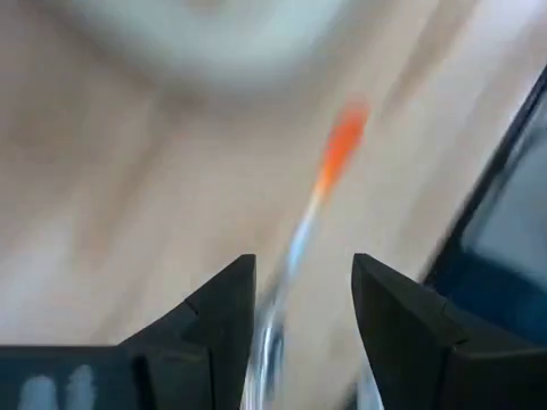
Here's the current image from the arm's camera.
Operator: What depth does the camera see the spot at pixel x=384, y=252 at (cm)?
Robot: Somewhere near 24.6 centimetres.
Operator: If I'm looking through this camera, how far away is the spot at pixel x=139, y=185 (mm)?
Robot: The spot at pixel x=139, y=185 sits about 155 millimetres away.
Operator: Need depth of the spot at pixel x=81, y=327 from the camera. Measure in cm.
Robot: It's 15.8 centimetres away.
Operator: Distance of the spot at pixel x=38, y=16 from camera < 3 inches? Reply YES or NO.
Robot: NO.
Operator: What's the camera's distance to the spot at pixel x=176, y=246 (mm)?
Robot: Roughly 171 millimetres.
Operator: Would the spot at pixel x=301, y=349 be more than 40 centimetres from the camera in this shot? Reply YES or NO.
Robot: NO.
